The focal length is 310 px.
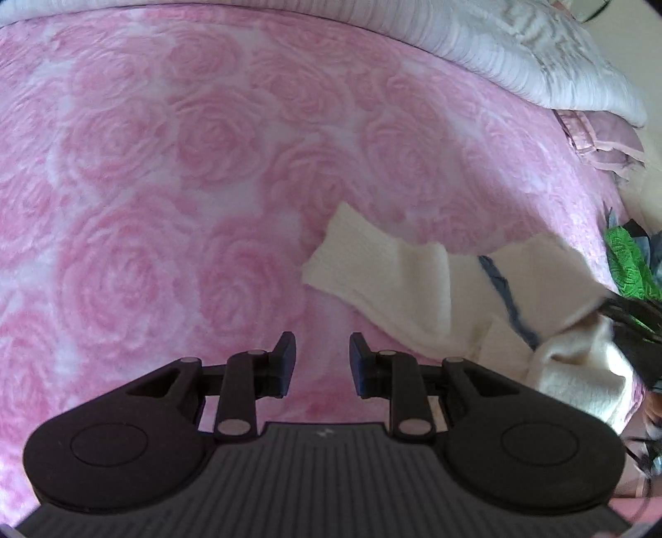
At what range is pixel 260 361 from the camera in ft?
0.332

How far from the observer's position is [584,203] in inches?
21.24

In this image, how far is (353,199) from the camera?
28.9 cm

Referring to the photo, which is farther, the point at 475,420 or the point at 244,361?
the point at 244,361

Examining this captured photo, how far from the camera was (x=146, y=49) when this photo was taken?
0.855ft

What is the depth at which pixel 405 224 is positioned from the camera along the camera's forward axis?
11.88 inches

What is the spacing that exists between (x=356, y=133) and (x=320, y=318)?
0.680 ft

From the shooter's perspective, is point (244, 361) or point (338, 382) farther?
point (338, 382)

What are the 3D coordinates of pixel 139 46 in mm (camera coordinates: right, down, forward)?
(-229, -274, 259)

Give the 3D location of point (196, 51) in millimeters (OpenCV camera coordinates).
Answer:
(-154, -261, 283)

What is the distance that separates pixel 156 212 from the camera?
0.219 metres

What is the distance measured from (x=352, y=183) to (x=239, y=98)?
0.150m

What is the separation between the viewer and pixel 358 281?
9.85 inches

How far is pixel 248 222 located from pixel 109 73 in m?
0.259

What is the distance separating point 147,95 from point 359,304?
29.5 cm

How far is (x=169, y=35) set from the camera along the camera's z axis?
0.910ft

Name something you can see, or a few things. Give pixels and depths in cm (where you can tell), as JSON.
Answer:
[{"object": "white quilt", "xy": [516, 54], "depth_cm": 46.2}, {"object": "pink rose-patterned bedspread", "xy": [174, 165], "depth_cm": 23.7}, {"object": "green garment", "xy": [624, 260]}, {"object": "cream knit sweater", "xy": [417, 282], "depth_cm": 26.7}]

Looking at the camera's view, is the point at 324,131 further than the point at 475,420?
Yes
